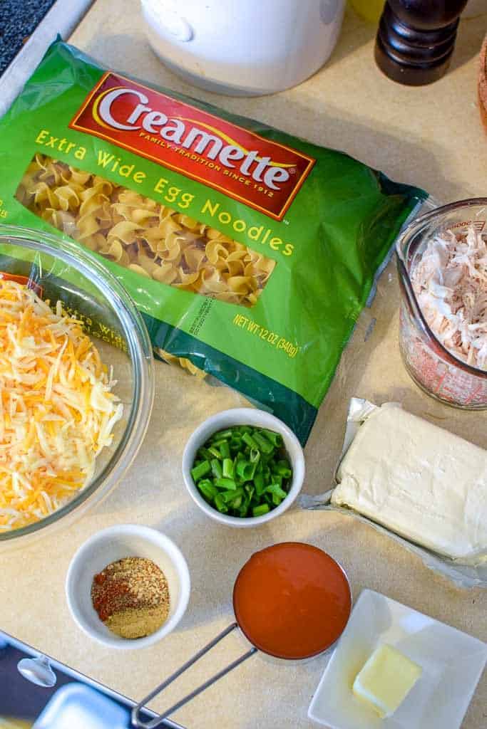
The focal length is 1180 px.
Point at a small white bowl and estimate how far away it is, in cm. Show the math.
Position in the image: (114, 552)
Edge pixels: (68, 604), (181, 553)
Size in the image = sqrt((181 - 68)**2 + (604 - 553)**2) = 124 px
True size ~ 7.6 cm
Depth = focal length * true size / size in the image = 1180 * 7.6 / 124 = 72.3 cm
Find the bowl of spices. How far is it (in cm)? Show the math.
Position in the image: (127, 586)
Edge pixels: (85, 632), (172, 542)
Size in the image = sqrt((172 - 85)**2 + (632 - 542)**2) = 125 px
True size ~ 7.8 cm
Depth = focal length * true size / size in the image = 1180 * 7.8 / 125 = 73.6 cm
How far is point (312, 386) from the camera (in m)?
0.78
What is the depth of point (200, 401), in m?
0.79
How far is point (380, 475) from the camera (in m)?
0.74
